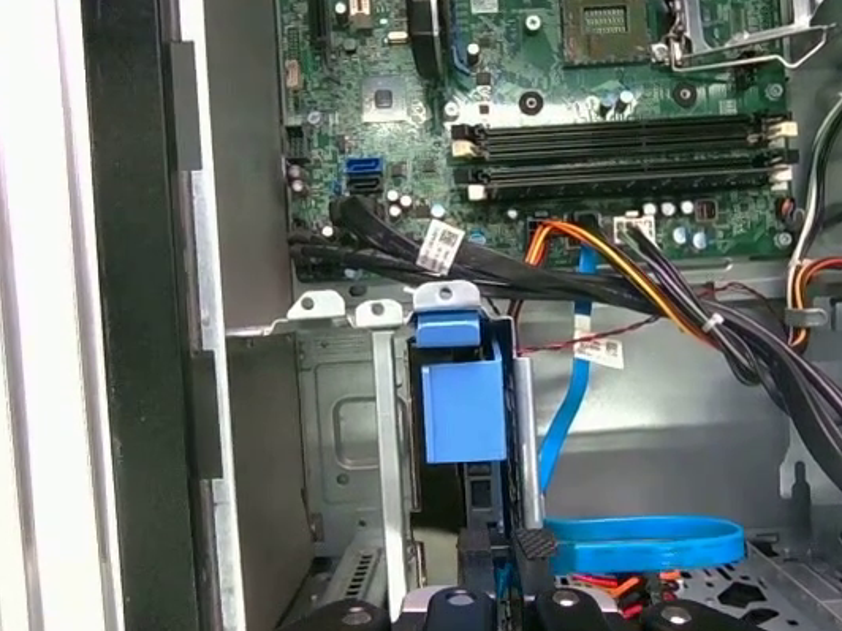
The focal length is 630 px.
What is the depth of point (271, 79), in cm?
28.6
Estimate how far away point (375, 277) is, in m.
0.313
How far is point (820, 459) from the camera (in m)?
0.207
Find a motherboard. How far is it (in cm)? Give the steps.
Location: (481, 84)
Opposite edges: (284, 95), (785, 95)
Size in the image = 785 - 284 = 501 px
Real size ≈ 24.4 cm
Distance from the camera = focal length · real size / size in the image = 630 · 24.4 / 501 = 30.7 cm
